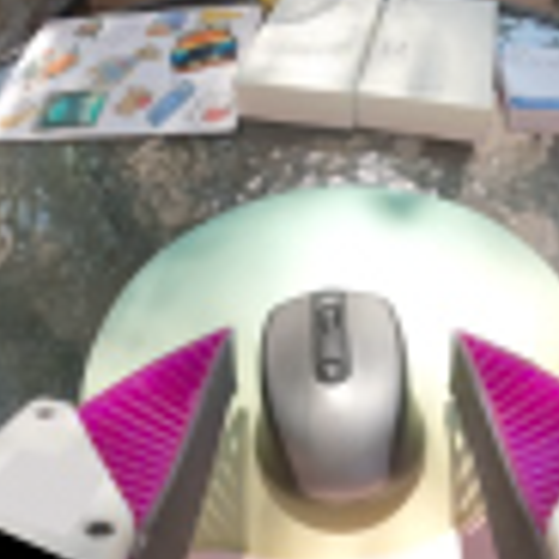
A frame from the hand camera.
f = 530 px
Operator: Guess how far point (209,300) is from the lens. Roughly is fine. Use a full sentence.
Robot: The picture puts point (209,300) at a depth of 10 in.
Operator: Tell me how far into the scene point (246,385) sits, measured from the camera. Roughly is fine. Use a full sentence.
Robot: Point (246,385) lies at roughly 9 in from the camera.
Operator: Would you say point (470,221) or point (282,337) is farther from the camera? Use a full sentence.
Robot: Of the two, point (470,221) and point (282,337), the farther is point (470,221).
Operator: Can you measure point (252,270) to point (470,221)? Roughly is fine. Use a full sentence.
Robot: Taking depth into account, point (252,270) and point (470,221) are 4 in apart.
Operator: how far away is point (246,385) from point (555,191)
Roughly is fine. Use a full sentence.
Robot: The direct distance between point (555,191) and point (246,385) works out to 7 in.
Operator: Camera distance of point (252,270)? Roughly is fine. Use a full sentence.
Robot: Point (252,270) lies at roughly 10 in from the camera.
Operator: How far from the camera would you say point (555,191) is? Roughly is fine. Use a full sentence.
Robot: Along the camera's viewing axis, point (555,191) is 10 in out.
